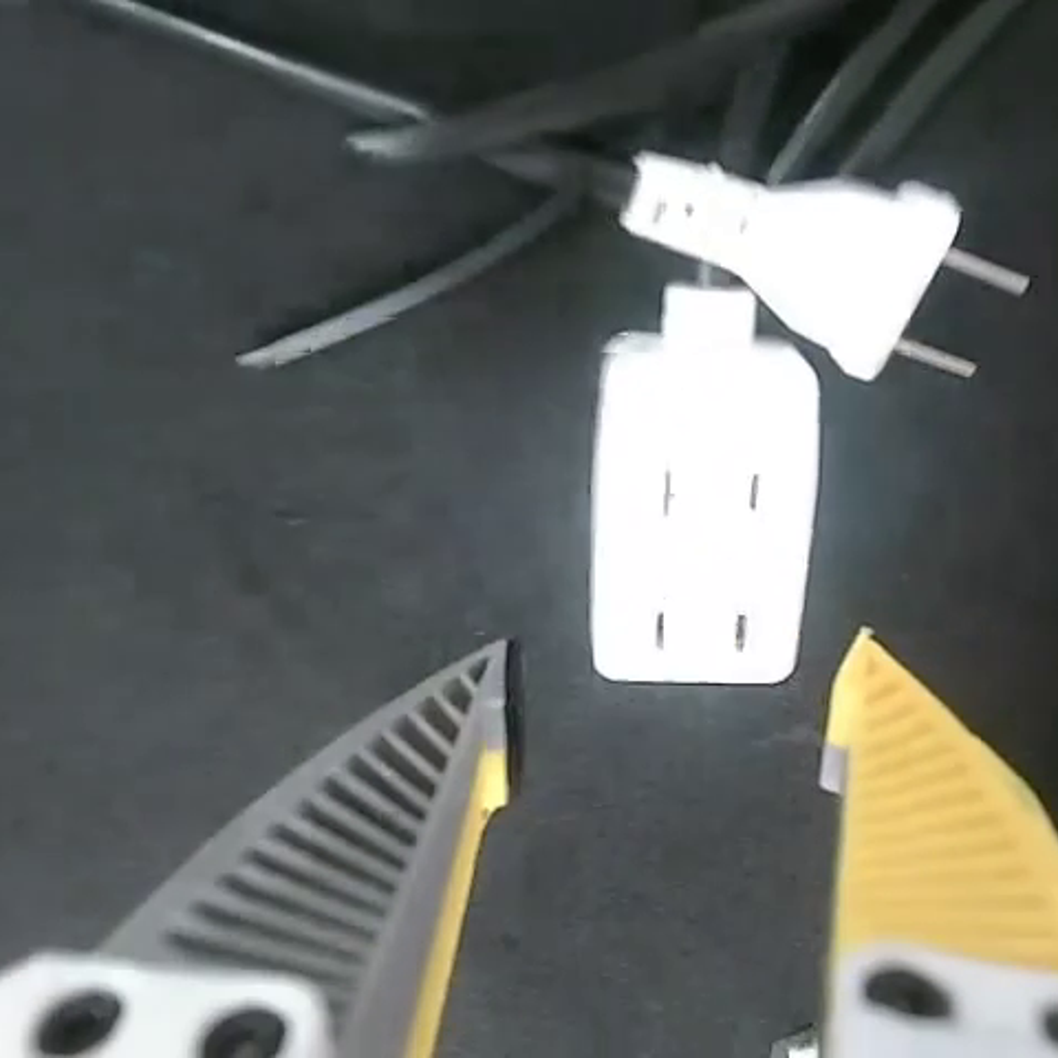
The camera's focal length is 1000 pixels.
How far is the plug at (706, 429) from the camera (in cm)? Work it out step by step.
Actual size ≈ 5.7 cm
Endpoints: (696, 681), (713, 289)
Size in pixels = sqrt((713 - 696)^2 + (681 - 289)^2) = 392 px
Depth = focal length * actual size / size in pixels = 1000 * 5.7 / 392 = 14.5 cm
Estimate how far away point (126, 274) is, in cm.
14.1
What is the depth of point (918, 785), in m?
0.10
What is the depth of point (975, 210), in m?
0.14
